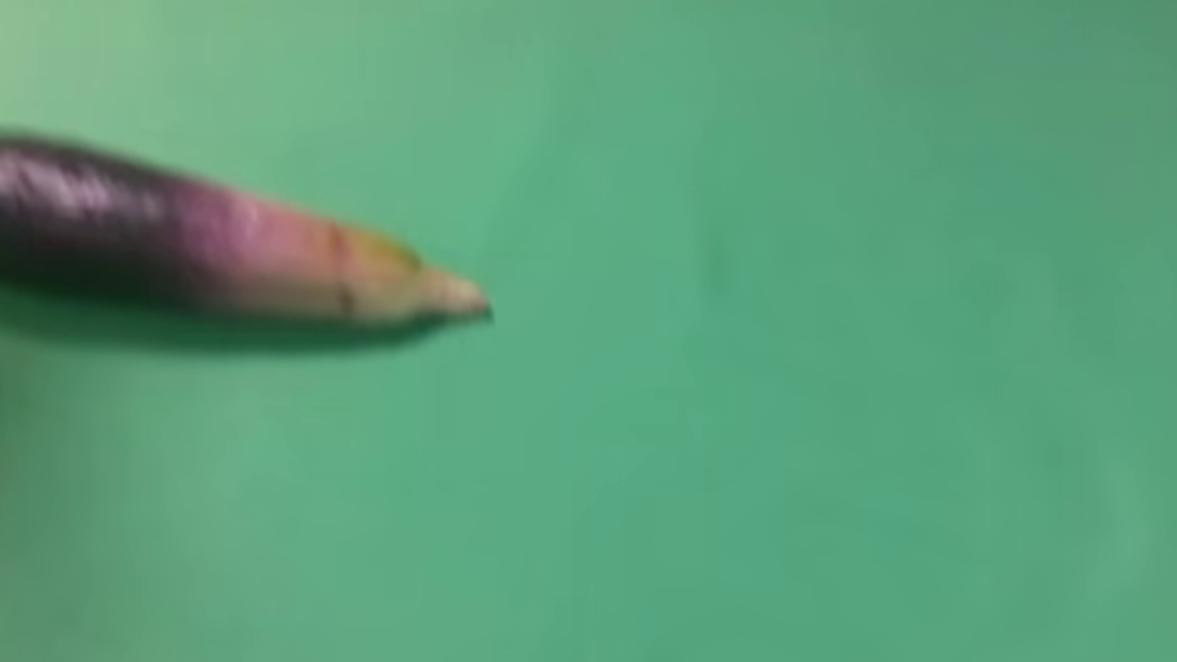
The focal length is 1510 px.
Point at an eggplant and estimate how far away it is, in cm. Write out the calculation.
Location: (26, 212)
Opposite edges: (185, 309), (213, 183)
Apparent size = √((213 − 185)² + (309 − 183)²) = 129 px
Real size ≈ 3.9 cm
Depth = focal length × real size / apparent size = 1510 × 3.9 / 129 = 45.7 cm
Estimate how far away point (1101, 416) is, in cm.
46.9
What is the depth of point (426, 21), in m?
0.557
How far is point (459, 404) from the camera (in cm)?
45.9
